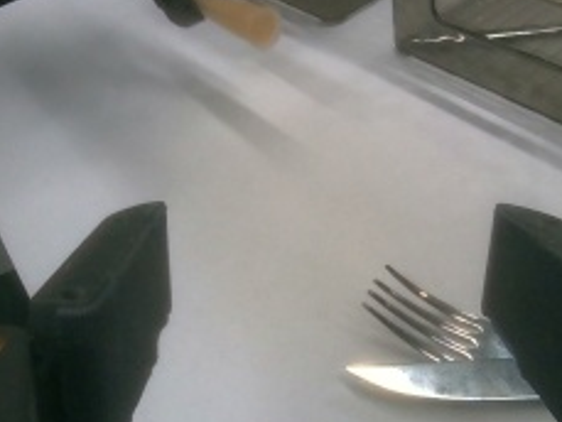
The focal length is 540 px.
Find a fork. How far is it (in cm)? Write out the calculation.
Pixel: (450, 334)
Edge pixels: (368, 290), (492, 357)
Apparent span = sqrt((492 - 368)^2 + (357 - 290)^2) = 141 px
Real span: about 5.1 cm
Distance = focal length * real span / apparent span = 540 * 5.1 / 141 = 19.5 cm
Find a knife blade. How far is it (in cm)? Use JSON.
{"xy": [484, 379], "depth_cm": 18.0}
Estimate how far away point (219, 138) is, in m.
0.30
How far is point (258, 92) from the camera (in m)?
0.32
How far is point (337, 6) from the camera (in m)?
0.35
